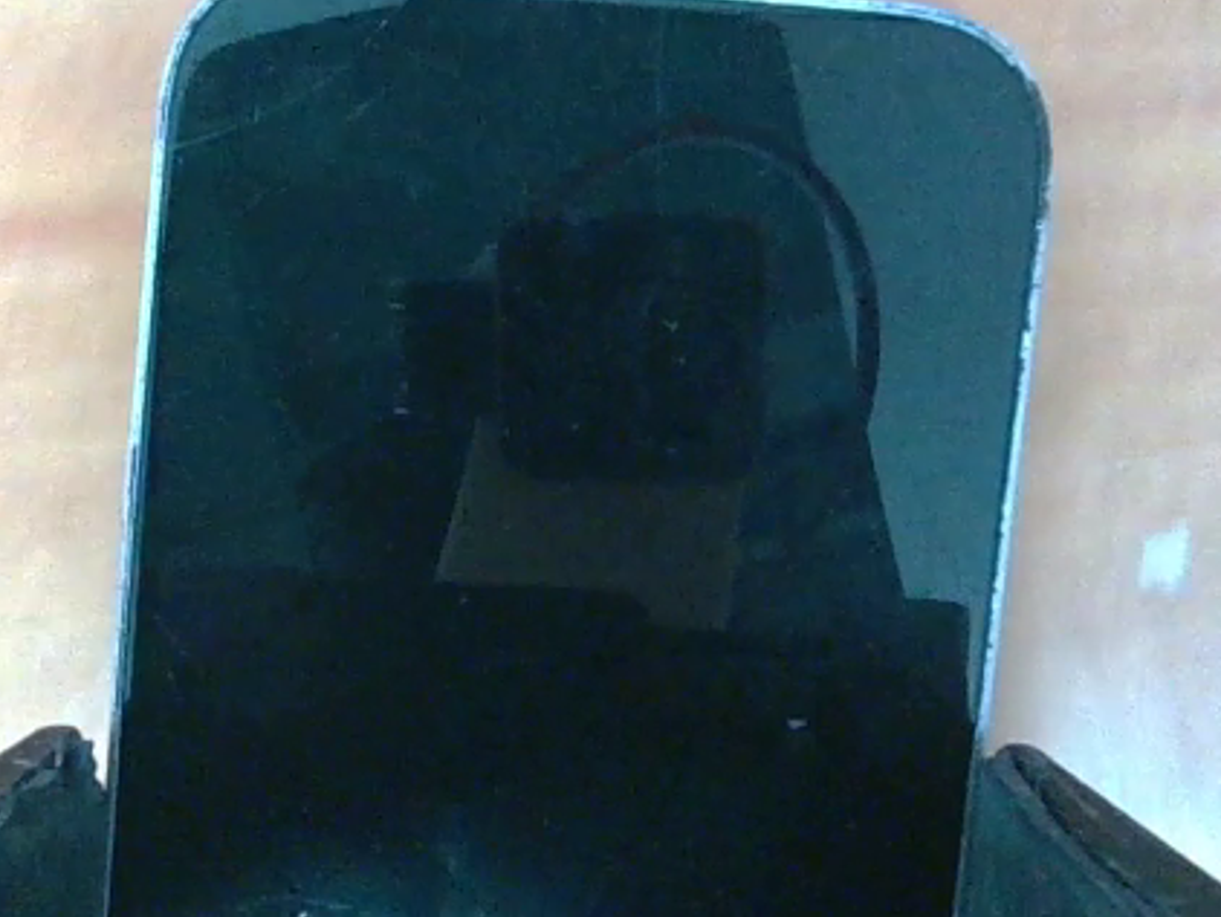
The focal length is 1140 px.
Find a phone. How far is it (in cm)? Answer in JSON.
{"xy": [588, 313], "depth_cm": 8.9}
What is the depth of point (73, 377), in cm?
11.2
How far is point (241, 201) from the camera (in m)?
0.09
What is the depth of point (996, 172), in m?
0.09
